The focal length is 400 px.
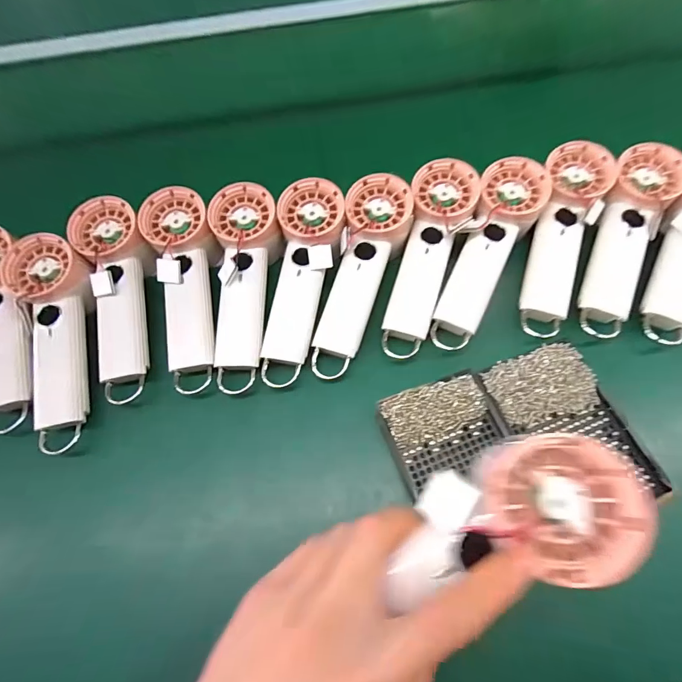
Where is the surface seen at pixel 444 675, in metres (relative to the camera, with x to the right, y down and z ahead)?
(0.074, 0.239, 0.286)

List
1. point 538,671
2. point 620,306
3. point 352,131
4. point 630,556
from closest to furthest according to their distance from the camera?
point 630,556, point 538,671, point 620,306, point 352,131

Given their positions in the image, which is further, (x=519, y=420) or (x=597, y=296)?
(x=597, y=296)

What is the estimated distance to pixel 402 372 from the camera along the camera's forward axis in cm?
36.3

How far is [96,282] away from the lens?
0.369m

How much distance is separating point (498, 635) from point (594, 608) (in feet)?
0.238

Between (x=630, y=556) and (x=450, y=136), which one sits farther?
(x=450, y=136)

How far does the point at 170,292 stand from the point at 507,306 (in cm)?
31.4

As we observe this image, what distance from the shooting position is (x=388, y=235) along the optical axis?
0.371 m

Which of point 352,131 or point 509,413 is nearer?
point 509,413

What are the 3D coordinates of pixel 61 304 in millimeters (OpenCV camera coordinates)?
(-250, -33, 357)

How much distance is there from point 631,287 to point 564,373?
0.382 ft

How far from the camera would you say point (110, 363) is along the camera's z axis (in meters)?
0.356

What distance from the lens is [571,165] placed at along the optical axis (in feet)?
1.286

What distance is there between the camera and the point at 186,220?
1.269 feet

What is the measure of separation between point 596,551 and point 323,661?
0.126m

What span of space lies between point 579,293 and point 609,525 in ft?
0.831

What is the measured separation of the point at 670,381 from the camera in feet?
1.167

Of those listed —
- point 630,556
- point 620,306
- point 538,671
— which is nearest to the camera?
point 630,556

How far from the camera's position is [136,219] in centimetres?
37.9

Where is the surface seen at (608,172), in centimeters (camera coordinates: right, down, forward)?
(25.3, -15.9, 37.8)

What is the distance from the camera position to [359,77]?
711 mm

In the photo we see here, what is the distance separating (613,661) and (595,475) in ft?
0.648
